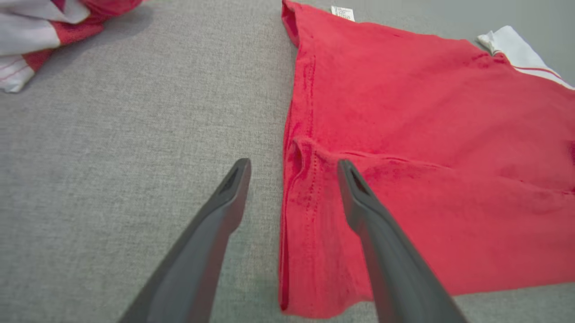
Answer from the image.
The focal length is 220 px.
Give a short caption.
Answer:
Clothing on a grey fabric surface
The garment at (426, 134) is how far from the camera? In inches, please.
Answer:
Approx. 7.0 inches
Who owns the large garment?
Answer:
The photo can't show who owns it.
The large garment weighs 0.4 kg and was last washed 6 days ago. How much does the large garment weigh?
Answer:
0.4 kg
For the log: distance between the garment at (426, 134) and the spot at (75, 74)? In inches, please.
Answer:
Approx. 10.3 inches
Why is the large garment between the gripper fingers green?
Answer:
The large garment there isn't green; it's red.
